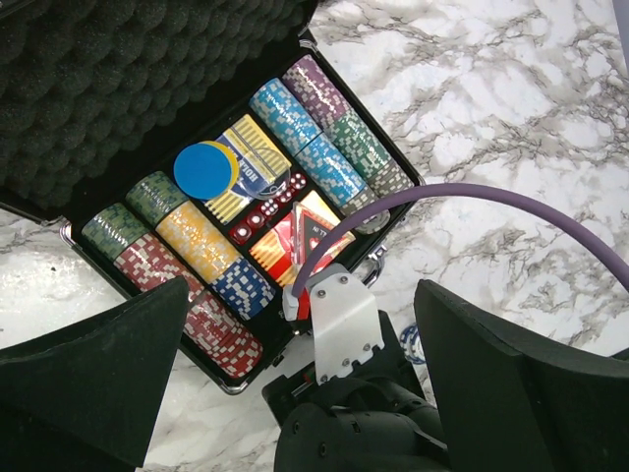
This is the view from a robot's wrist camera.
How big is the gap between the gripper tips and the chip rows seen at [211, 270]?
203 mm
